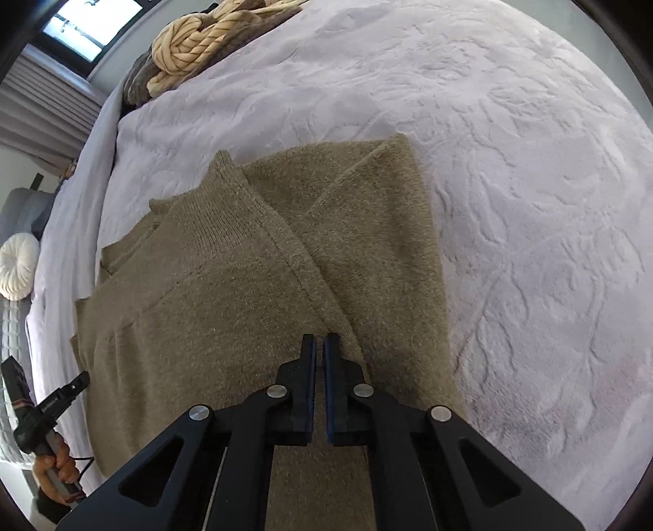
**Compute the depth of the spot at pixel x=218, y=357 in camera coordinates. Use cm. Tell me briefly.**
Roughly 12.6 cm from the viewpoint.

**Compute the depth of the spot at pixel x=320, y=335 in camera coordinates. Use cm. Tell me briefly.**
Roughly 11.1 cm from the viewpoint.

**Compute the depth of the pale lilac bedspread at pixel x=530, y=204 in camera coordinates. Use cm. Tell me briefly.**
Roughly 8.2 cm from the viewpoint.

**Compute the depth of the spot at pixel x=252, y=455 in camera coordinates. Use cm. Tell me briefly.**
Roughly 5.0 cm from the viewpoint.

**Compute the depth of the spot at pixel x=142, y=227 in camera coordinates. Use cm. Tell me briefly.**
Roughly 19.3 cm from the viewpoint.

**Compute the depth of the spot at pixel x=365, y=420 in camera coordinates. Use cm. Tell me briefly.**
Roughly 6.9 cm from the viewpoint.

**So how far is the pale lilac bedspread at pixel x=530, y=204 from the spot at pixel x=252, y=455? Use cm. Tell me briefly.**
14.1 cm or so.

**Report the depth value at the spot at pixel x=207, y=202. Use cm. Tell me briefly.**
Estimated at 15.4 cm.

